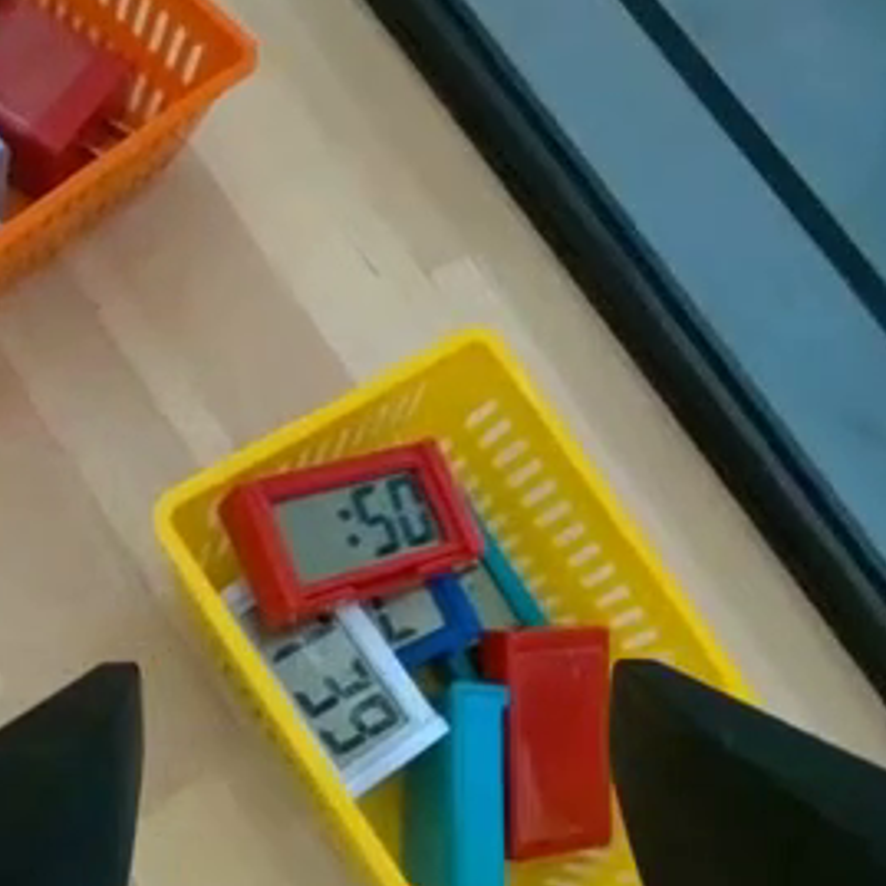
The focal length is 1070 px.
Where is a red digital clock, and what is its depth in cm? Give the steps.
Pixel: (347, 528)
Opposite edges: (331, 465), (373, 596)
Apparent span = √((373 - 331)² + (596 - 465)²) = 138 px
Real span ≈ 3.5 cm
Distance = focal length × real span / apparent span = 1070 × 3.5 / 138 = 27.1 cm
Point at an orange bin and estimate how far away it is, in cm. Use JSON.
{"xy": [186, 27], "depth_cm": 31.1}
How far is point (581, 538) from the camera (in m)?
0.299
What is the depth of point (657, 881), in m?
0.095
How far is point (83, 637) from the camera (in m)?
0.295
